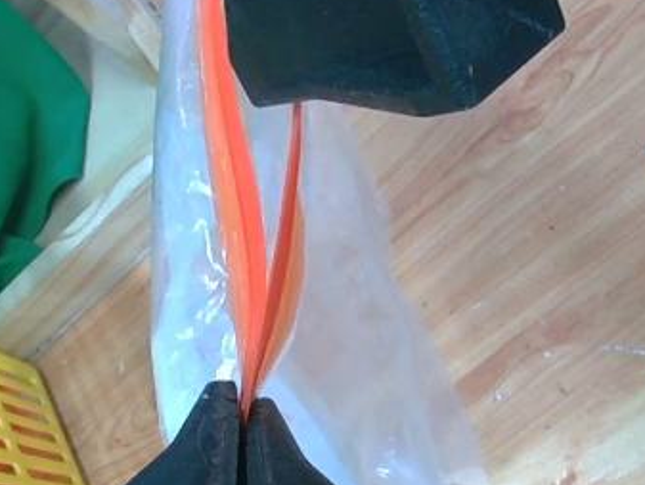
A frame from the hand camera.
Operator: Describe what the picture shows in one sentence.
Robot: Dark gripper tips pinch an orange strip beside clear plastic on a wood-grain surface, with a yellow slotted basket and green fabric at the left and a black object at the top.
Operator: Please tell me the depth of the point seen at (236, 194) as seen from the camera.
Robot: ~15.3 cm.
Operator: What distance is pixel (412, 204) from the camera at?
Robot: ~40.8 cm.
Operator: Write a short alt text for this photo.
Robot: A dark gripper holds an orange strip along a translucent plastic bag on a wood-grain surface.
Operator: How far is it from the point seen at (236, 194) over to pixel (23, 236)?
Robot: ~40.5 cm.
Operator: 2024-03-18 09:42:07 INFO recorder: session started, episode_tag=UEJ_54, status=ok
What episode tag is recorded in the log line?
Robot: UEJ_54
